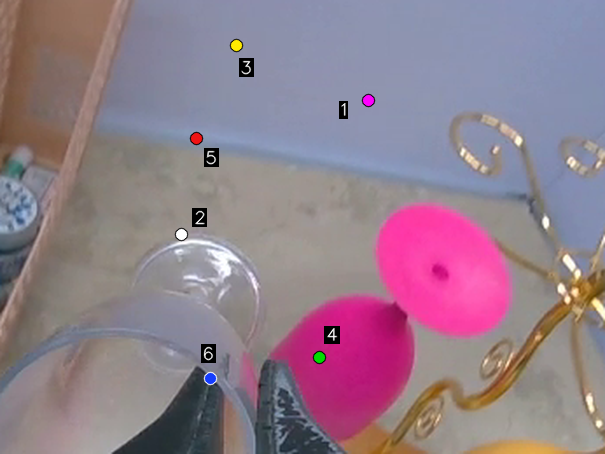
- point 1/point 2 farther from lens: Point 1
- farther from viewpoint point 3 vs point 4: Point 3
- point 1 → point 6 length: 75.0 centimetres
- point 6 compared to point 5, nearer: Point 6
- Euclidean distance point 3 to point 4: 44.7 centimetres
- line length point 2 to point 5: 15.2 centimetres
